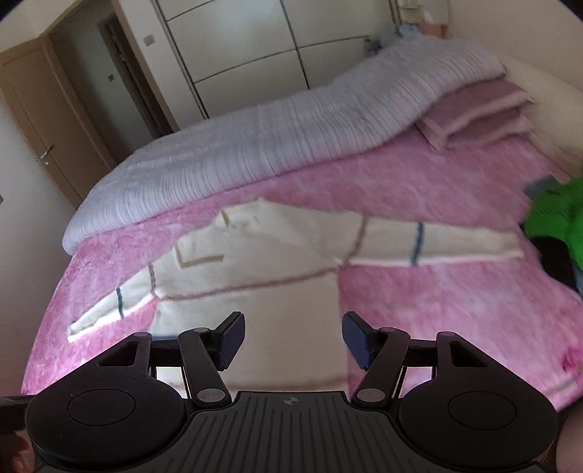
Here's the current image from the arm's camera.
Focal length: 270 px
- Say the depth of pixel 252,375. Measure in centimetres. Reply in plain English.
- The distance between the lens and pixel 252,375 is 46.6cm.
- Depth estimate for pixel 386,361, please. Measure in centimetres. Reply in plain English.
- Pixel 386,361 sits 7.2cm from the camera.
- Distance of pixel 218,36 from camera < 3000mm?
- Yes
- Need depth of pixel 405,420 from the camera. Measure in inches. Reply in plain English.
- The depth of pixel 405,420 is 1.8in.
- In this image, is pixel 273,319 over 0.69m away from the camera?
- No
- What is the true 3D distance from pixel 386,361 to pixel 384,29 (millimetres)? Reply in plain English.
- A straight line from pixel 386,361 to pixel 384,29 would be 2442mm long.
